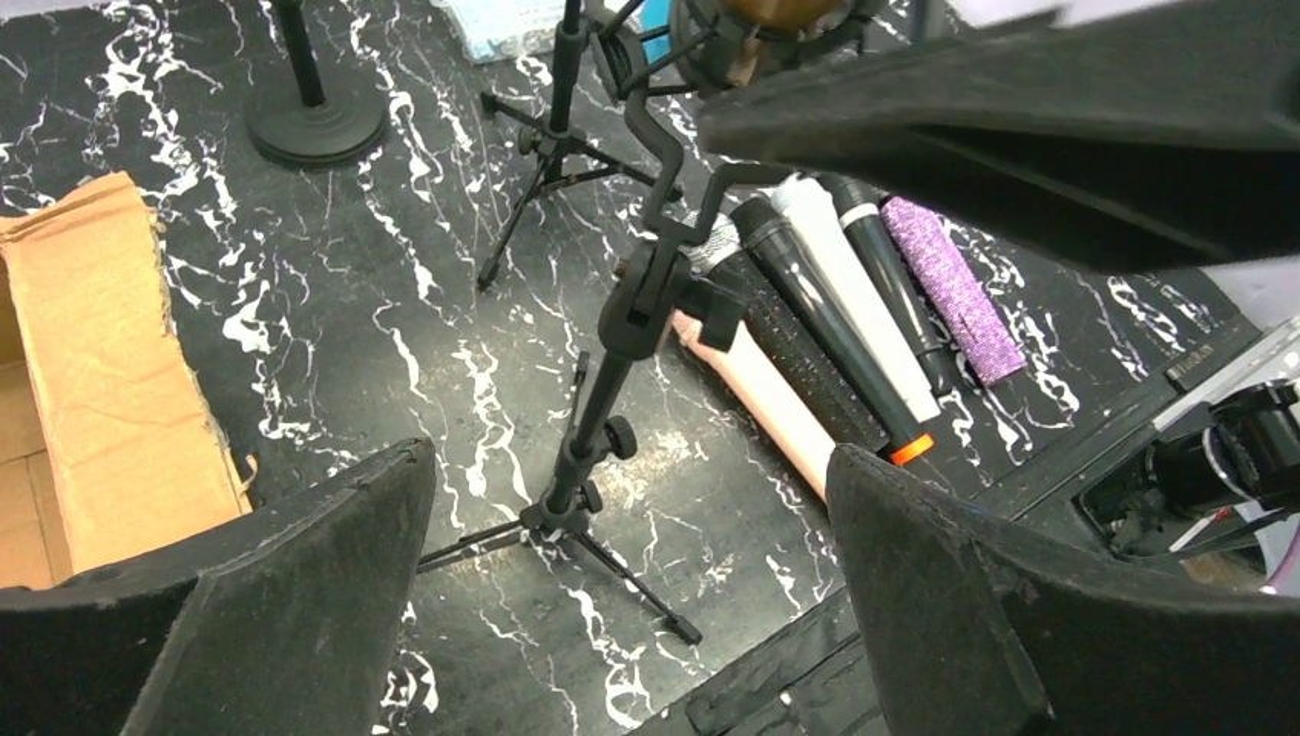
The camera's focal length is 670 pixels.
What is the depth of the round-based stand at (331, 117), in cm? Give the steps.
Actual span: about 10.7 cm
Endpoints: (247, 126), (386, 112)
Apparent span = sqrt((386 - 247)^2 + (126 - 112)^2) = 140 px
Distance from the camera = focal length * actual span / apparent span = 670 * 10.7 / 140 = 51.2 cm
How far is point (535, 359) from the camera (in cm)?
49.4
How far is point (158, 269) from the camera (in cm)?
31.3
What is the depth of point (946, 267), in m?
0.57
